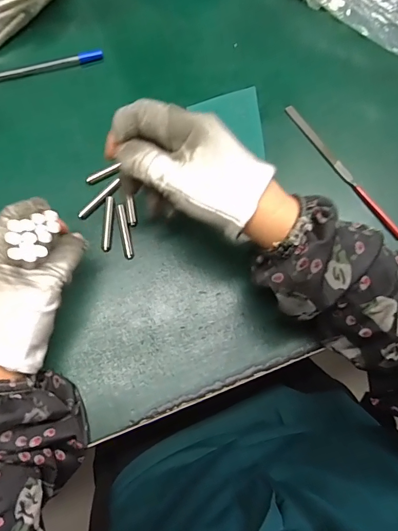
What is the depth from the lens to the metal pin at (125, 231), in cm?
34.3
